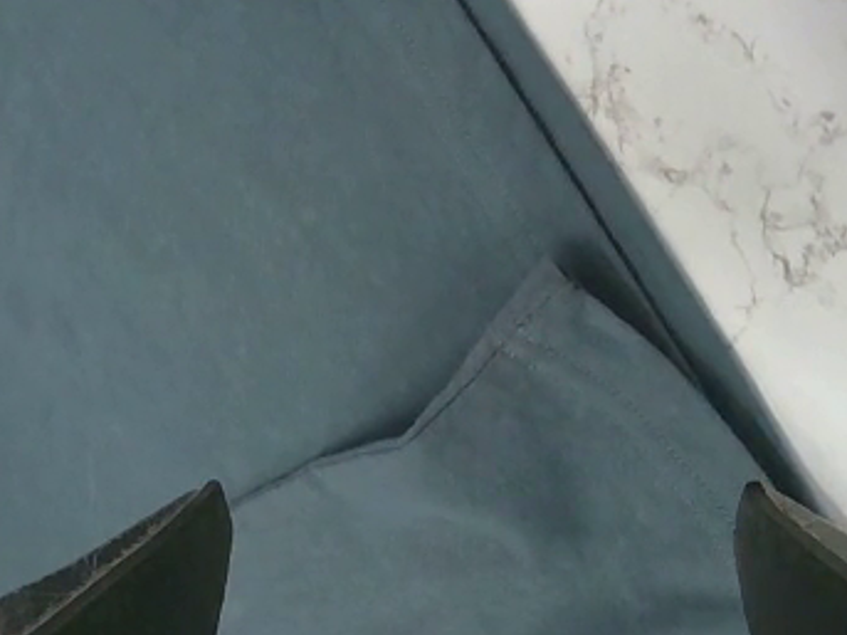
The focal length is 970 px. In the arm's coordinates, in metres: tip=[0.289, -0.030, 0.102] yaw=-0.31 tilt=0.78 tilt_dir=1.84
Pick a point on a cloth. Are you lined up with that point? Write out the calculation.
Cloth: pixel (137, 181)
Spot straight below the gripper: (665, 391)
Gap right in the image ≈ -0.165 m
Gap up in the image ≈ 0.047 m
Image right, in the arm's axes = (cos(yaw), sin(yaw)) = (cos(-0.31), sin(-0.31)) = (0.952, -0.305)
Image up, in the arm's axes = (-sin(yaw), cos(yaw)) = (0.305, 0.952)
Move = gap right · image right + gap up · image up = -0.165 · (0.952, -0.305) + 0.047 · (0.305, 0.952) = (-0.143, 0.095) m
New position = tip + move = (0.289, -0.030) + (-0.143, 0.095) = (0.146, 0.065) m
Length of the move = √((-0.143)² + 0.095²) = 0.172 m
Lined up (within 0.02 m)? 0.172 ≥ 0.02, so no
